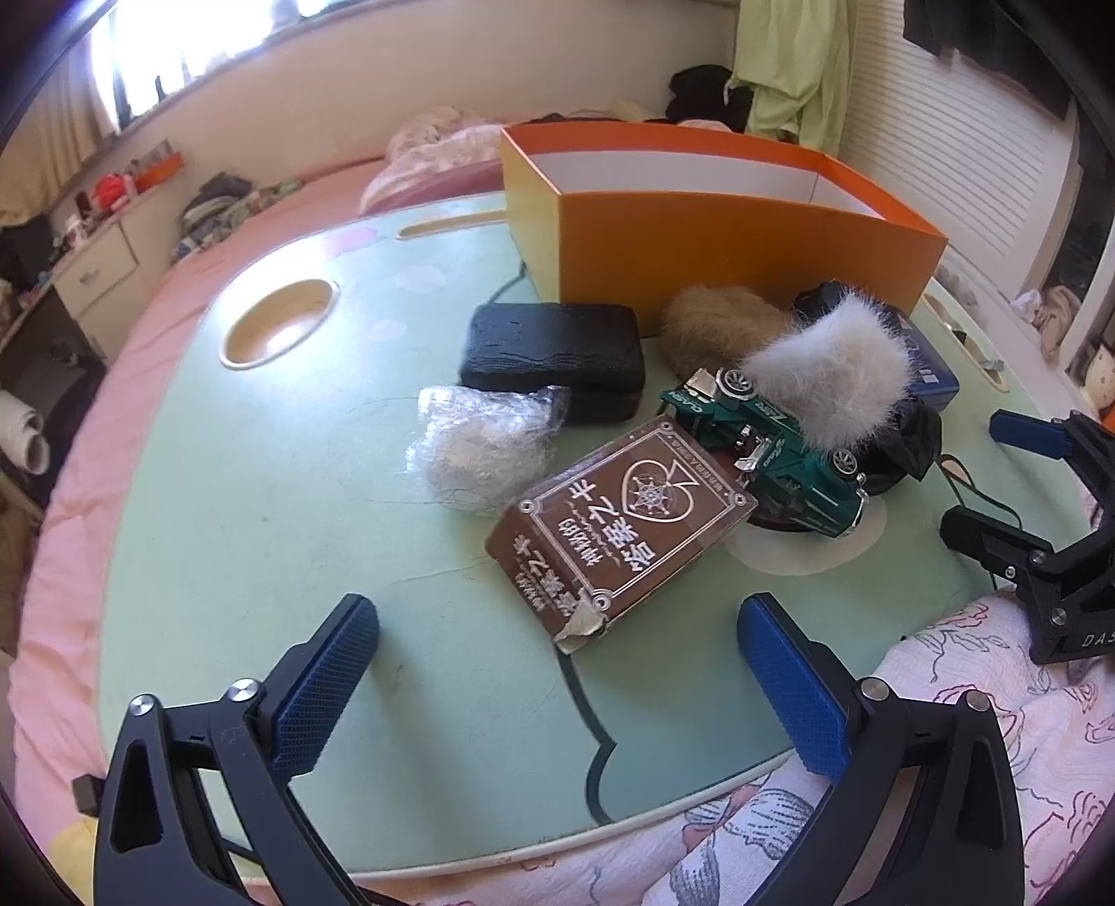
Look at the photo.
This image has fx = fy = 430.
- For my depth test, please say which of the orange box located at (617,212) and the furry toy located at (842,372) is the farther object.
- The orange box.
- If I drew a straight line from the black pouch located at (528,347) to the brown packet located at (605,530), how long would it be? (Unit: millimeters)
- 61 millimeters.
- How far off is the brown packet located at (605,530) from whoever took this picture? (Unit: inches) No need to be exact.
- 4 inches.
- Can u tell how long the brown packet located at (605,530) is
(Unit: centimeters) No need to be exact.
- 6 centimeters.
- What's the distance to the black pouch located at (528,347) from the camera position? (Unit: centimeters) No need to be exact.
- 13 centimeters.
